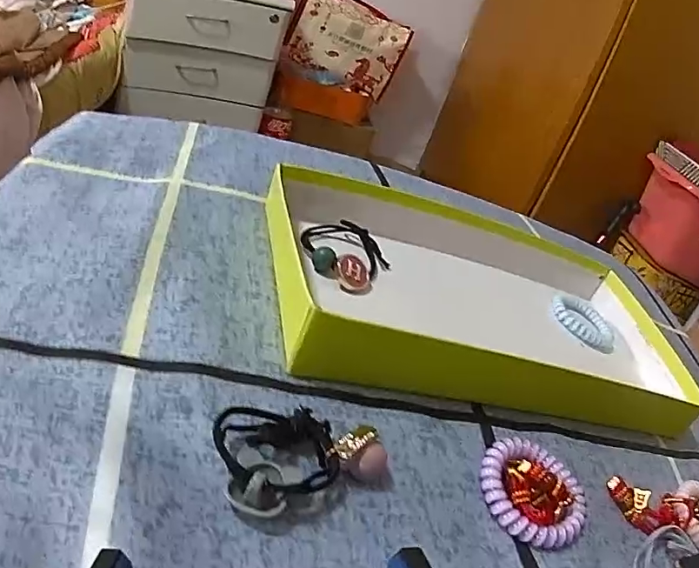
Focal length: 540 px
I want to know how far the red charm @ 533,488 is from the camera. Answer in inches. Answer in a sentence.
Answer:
The picture puts the red charm @ 533,488 at a depth of 7.7 inches.
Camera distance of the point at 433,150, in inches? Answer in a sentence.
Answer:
Measured from the camera, the point at 433,150 is 72.3 inches away.
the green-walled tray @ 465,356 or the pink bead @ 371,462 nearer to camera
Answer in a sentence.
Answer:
Depth-wise, of the green-walled tray @ 465,356 and the pink bead @ 371,462, the nearer is the pink bead.
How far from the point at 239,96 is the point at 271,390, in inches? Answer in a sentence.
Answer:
Going straight from the point at 271,390 to the point at 239,96 covers 49.3 inches.
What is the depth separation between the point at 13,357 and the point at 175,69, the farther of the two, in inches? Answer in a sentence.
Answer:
Measured from the camera, the point at 175,69 sits behind the point at 13,357 by 41.7 inches.
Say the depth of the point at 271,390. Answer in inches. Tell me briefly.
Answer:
The depth of the point at 271,390 is 7.8 inches.
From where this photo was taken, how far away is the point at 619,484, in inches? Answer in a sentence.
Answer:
In camera coordinates, the point at 619,484 has a depth of 8.9 inches.
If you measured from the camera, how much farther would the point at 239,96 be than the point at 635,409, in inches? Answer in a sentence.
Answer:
How much farther the point at 239,96 is than the point at 635,409 from the camera: 41.0 inches.
